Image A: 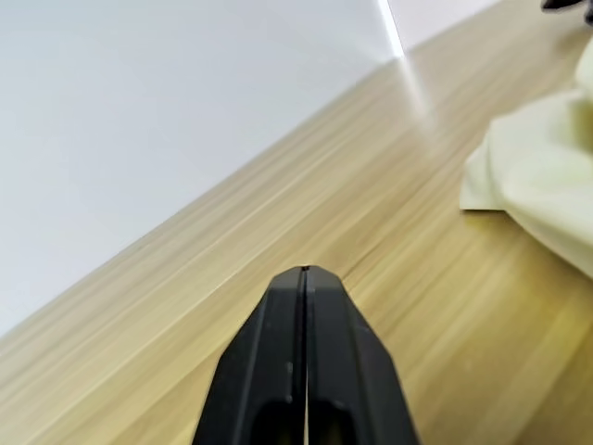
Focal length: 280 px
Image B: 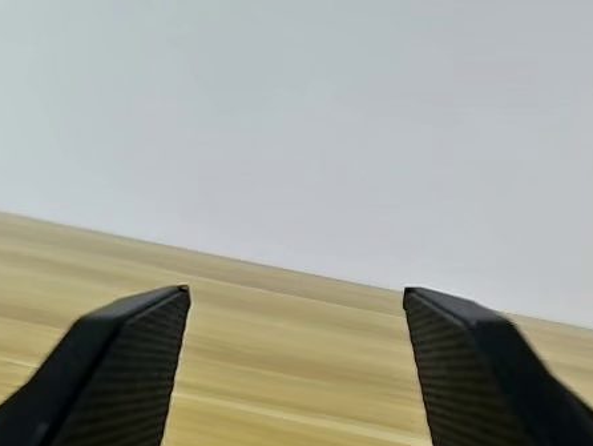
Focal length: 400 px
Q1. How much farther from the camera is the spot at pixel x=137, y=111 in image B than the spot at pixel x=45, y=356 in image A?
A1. 191 millimetres

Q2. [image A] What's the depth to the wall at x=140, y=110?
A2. about 520 millimetres

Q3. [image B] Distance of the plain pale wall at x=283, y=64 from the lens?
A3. about 506 millimetres

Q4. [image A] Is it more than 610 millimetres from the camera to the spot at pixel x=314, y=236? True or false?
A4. false

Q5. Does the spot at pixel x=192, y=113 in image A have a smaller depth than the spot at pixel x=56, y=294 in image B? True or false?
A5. false

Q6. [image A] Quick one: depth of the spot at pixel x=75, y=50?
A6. about 450 millimetres

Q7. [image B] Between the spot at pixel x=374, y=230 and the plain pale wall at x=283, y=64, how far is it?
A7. about 243 millimetres

